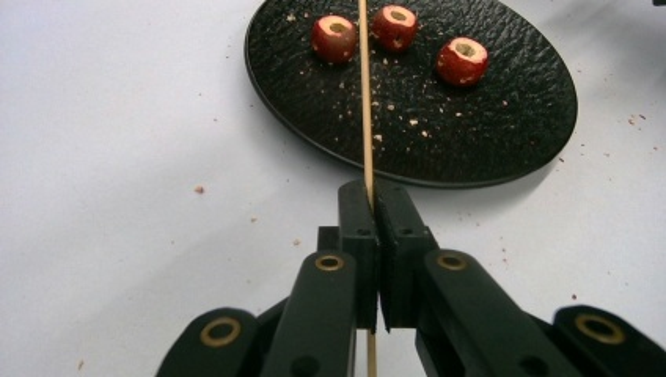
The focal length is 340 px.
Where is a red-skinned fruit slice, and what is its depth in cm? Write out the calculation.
Location: (461, 66)
Edge pixels: (437, 62), (487, 62)
Size in the image = 487 − 437 = 50 px
Real size ≈ 3.0 cm
Depth = focal length × real size ÷ size in the image = 340 × 3.0 ÷ 50 = 20.4 cm
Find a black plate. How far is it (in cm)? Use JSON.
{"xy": [464, 137], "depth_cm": 19.5}
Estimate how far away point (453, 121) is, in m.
0.203
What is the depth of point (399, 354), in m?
0.139
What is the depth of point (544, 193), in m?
0.193
